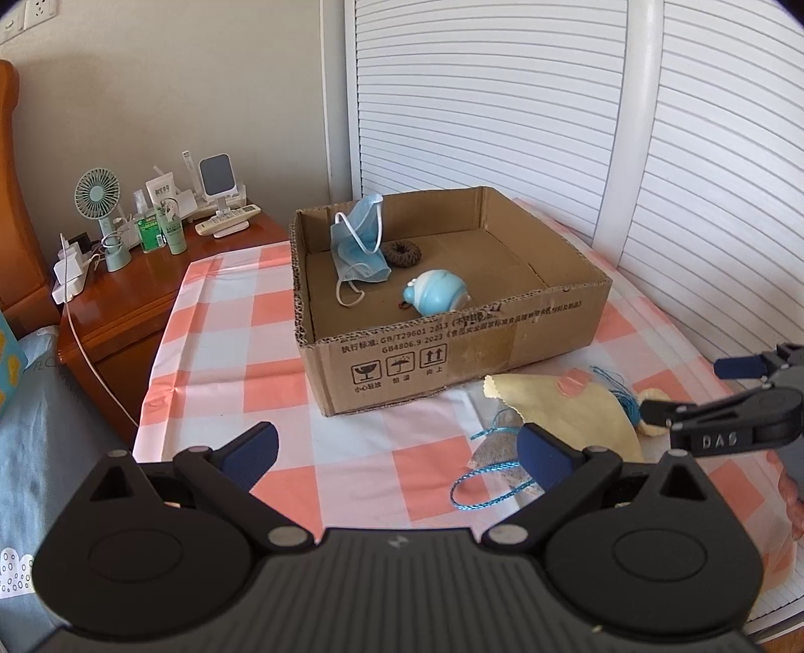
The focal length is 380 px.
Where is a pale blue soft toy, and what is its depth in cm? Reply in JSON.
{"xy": [436, 291], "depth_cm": 30.3}
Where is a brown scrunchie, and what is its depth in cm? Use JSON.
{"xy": [400, 252], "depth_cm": 42.8}
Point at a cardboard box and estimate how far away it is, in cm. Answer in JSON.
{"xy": [537, 302], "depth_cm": 25.7}
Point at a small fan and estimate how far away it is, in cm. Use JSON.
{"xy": [99, 187], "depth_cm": 49.8}
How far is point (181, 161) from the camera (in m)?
0.72
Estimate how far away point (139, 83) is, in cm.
54.1
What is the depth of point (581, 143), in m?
0.46
